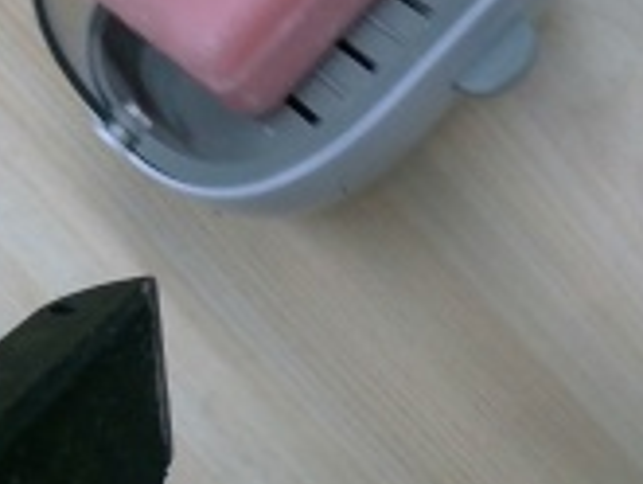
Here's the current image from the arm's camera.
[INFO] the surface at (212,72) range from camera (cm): 16
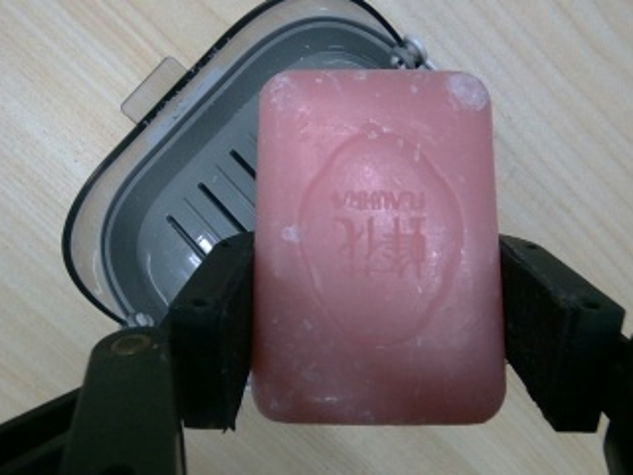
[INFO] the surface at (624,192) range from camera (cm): 18
